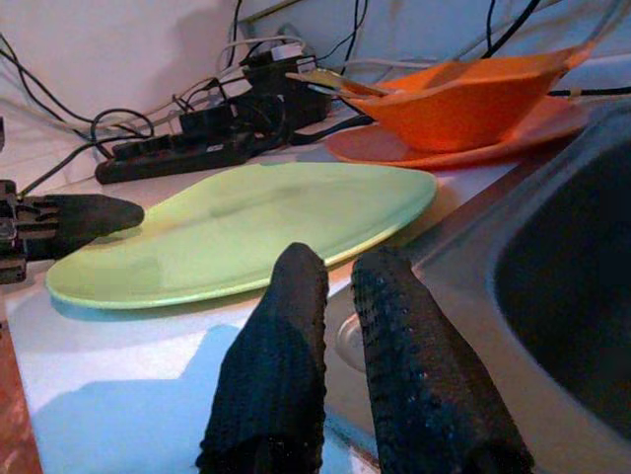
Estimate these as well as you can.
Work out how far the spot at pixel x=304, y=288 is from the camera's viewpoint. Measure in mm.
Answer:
About 83 millimetres.
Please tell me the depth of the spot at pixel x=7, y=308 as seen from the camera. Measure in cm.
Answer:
About 24.7 centimetres.
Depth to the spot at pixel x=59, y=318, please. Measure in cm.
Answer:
About 21.7 centimetres.
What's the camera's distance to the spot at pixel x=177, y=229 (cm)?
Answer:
About 29.0 centimetres.
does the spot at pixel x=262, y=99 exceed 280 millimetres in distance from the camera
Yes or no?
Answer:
Yes.
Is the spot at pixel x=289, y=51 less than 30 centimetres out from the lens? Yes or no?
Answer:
No.
